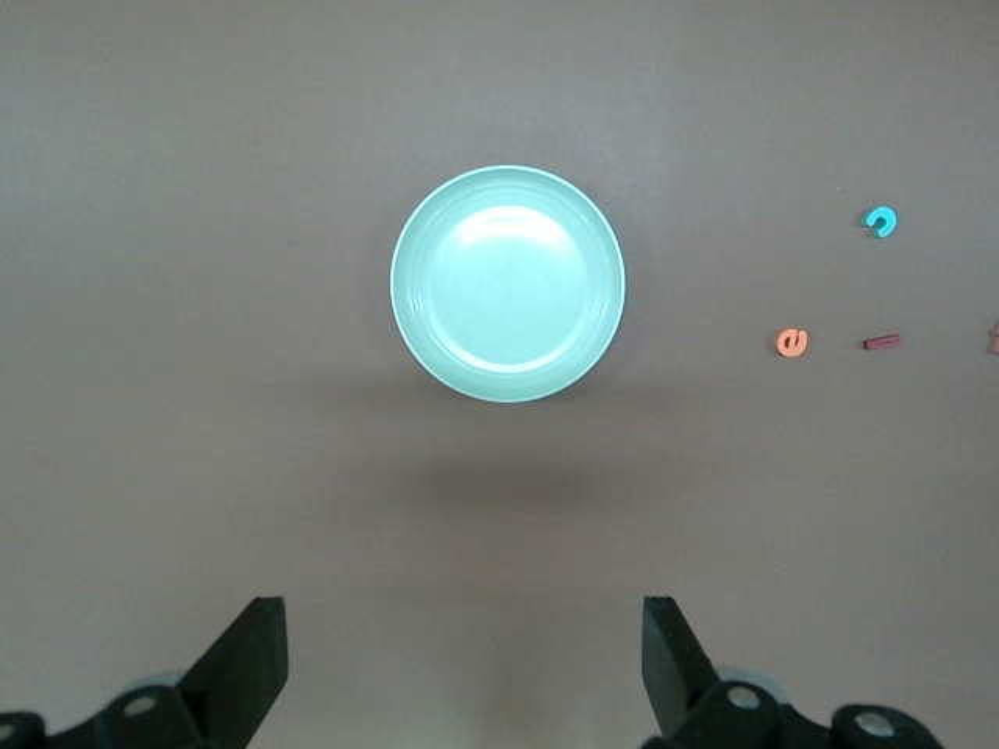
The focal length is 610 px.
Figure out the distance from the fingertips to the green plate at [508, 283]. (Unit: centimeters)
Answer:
Approximately 39.3 cm
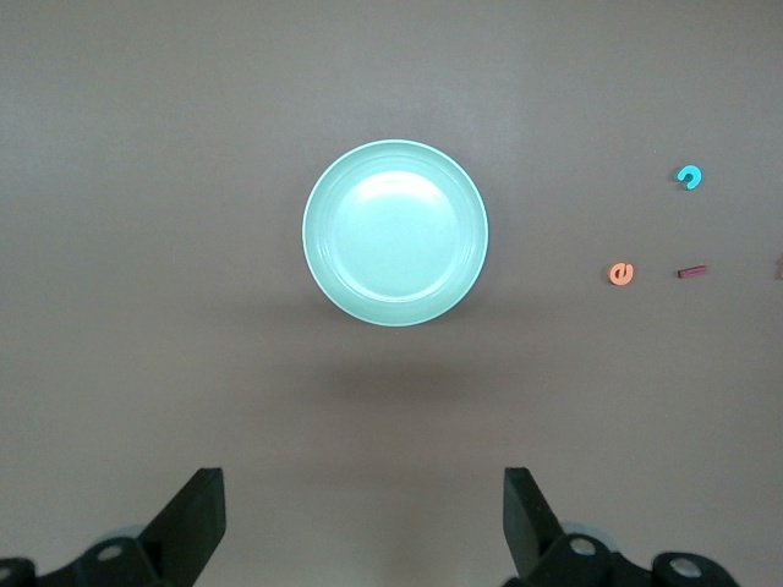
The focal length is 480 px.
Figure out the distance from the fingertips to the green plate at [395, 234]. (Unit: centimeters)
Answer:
Approximately 38.4 cm
